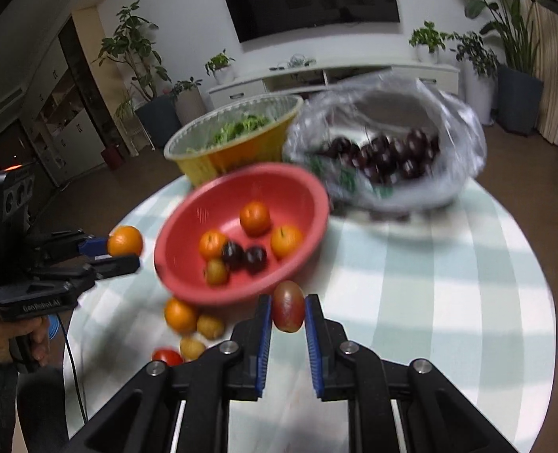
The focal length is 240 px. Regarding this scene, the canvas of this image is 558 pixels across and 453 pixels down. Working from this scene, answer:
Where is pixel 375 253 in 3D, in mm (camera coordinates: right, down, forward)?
(102, 28, 242)

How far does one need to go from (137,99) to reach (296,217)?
2755mm

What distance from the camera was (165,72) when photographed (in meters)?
1.866

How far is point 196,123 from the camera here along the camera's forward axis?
44.8 centimetres

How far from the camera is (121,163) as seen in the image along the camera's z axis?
253.5 cm

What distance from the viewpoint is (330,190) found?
277 millimetres

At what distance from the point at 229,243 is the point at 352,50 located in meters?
2.075

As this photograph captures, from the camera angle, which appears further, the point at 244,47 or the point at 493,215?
the point at 244,47

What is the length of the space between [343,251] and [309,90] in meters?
1.826

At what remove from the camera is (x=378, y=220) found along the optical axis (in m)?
0.273

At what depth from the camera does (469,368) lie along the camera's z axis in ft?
0.422

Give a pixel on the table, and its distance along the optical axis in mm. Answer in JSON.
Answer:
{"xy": [445, 283], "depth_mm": 193}

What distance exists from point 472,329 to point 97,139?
3868mm

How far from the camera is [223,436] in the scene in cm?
4.5

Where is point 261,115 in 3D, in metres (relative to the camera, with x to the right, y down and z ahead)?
(-0.038, -0.233, 0.470)

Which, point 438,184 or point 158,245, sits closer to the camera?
point 438,184

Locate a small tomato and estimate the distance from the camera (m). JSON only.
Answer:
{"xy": [287, 311], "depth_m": 0.118}

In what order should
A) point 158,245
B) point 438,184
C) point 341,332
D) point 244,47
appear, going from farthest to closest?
1. point 244,47
2. point 158,245
3. point 438,184
4. point 341,332

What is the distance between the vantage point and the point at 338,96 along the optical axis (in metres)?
0.303
